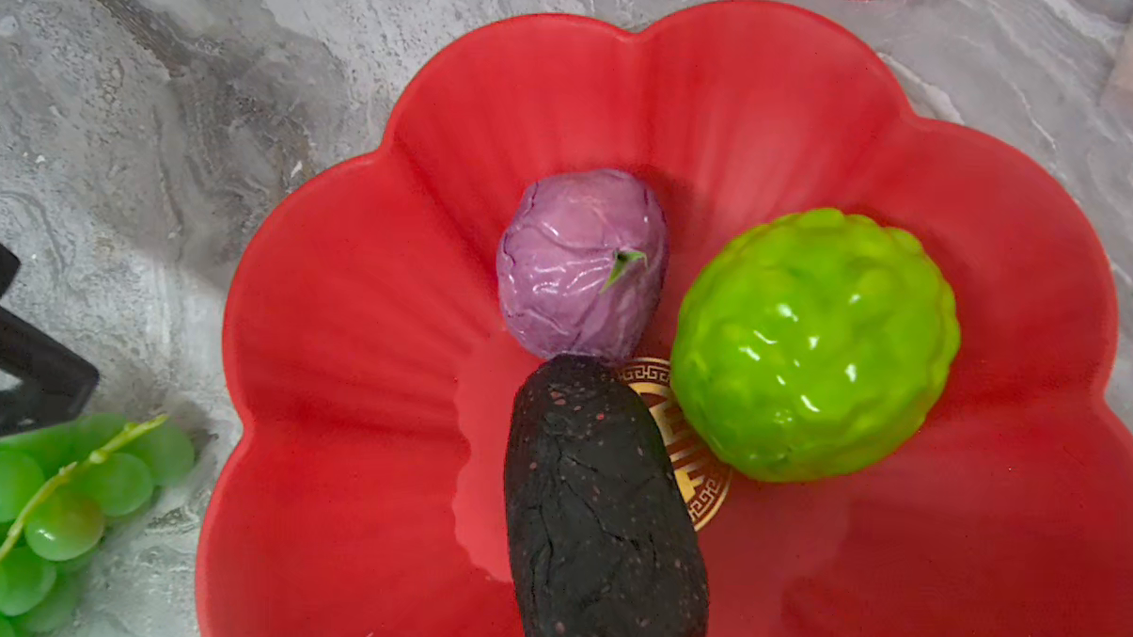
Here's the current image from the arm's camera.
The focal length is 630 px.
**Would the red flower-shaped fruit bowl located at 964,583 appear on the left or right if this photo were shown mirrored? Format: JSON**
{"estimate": "left"}

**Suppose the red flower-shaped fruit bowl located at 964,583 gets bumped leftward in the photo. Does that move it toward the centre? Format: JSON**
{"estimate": "yes"}

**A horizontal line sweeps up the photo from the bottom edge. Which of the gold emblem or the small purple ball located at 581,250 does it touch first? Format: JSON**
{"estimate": "the gold emblem"}

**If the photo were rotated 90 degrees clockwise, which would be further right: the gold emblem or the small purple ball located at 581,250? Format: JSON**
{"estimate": "the small purple ball"}

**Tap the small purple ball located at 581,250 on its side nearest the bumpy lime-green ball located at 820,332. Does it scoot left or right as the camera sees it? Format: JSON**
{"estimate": "left"}

